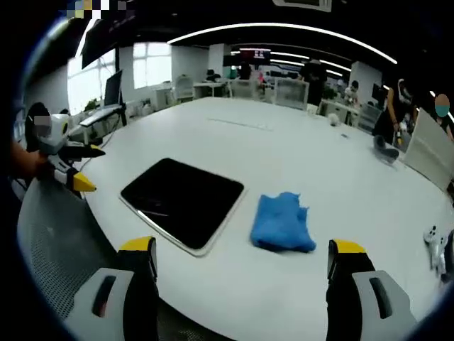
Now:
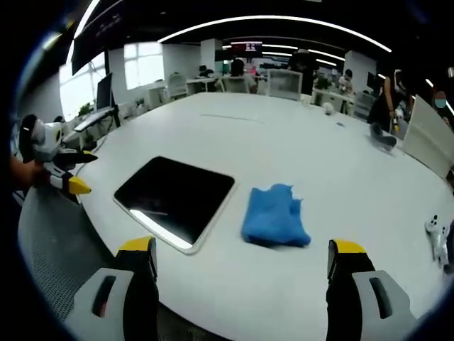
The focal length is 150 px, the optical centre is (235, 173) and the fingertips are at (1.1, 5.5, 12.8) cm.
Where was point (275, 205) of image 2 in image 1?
[283, 212]
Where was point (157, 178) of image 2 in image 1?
[165, 179]
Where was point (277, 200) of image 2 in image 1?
[284, 208]
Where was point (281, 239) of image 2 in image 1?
[288, 244]
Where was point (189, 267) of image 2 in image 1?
[195, 269]
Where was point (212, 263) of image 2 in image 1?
[220, 265]
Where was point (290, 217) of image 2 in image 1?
[297, 224]
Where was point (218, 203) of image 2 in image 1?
[228, 208]
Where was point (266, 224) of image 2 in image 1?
[274, 230]
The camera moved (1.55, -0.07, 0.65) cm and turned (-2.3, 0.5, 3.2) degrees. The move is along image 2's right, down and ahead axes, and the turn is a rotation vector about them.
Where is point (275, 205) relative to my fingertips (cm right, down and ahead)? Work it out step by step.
Same point in image 1: (283, 212)
Lens distortion: small
Without the rotation = (283, 212) rotated by (2.3, -0.5, -3.2) degrees = (283, 203)
Shift in x = 283 - 275 = 8 px, too small to triangulate
Estimated depth ≈ 21.0 cm
Right of the camera ≈ 5.9 cm
Down from the camera ≈ 4.7 cm
From the fingertips = (right, down, depth) - fingertips = (5.9, 4.7, 21.0) - (1.1, 5.5, 12.8) = (4.8, -0.8, 8.2) cm
Between the fingers? no
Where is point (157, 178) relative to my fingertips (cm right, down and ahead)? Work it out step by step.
Same point in image 1: (165, 179)
Lens distortion: small
Without the rotation = (165, 179) rotated by (2.3, -0.5, -3.2) degrees = (164, 177)
Shift in x = 164 - 157 = 7 px, too small to triangulate
Estimated depth ≈ 28.3 cm
Right of the camera ≈ -16.4 cm
Down from the camera ≈ 1.1 cm
From the fingertips = (right, down, depth) - fingertips = (-16.4, 1.1, 28.3) - (1.1, 5.5, 12.8) = (-17.5, -4.4, 15.5) cm
Between the fingers? no
